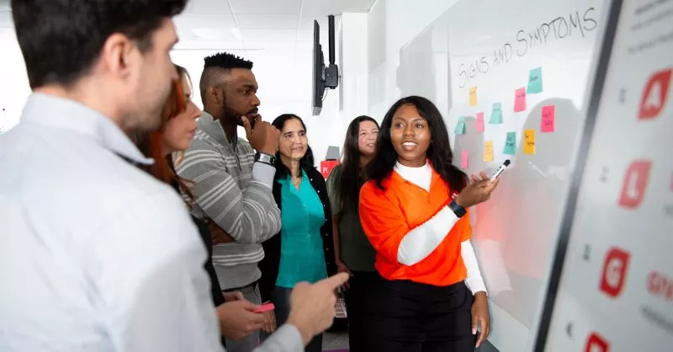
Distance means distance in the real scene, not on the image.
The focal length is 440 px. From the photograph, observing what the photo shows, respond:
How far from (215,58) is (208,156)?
53 cm

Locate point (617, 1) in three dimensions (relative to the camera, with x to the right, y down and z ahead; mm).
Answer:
(342, -213, 534)

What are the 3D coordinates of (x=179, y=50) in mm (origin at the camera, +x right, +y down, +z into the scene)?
(-1858, -1479, 5188)

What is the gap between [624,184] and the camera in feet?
1.67

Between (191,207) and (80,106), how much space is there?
31.7 inches

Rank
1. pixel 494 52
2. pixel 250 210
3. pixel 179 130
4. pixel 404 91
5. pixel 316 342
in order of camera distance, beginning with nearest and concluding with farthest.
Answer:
pixel 179 130
pixel 250 210
pixel 494 52
pixel 316 342
pixel 404 91

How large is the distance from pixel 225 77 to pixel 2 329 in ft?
4.17

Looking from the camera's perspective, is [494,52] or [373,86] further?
[373,86]

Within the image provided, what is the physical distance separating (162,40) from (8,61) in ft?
20.9

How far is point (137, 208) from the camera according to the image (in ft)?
1.45

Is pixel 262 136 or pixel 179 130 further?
pixel 262 136

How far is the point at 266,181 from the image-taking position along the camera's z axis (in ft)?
4.52

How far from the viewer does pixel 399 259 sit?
145cm

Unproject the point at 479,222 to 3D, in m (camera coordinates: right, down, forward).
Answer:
(0.57, 0.19, 1.74)

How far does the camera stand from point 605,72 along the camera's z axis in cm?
55

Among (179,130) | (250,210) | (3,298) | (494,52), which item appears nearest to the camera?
(3,298)

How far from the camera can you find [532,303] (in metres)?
1.37

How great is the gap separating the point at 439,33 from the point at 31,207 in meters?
2.01

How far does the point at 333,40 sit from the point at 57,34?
11.8 ft

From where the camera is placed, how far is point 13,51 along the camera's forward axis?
510 cm

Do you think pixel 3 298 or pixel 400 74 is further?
pixel 400 74

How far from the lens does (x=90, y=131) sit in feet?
1.64

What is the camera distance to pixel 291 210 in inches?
84.4
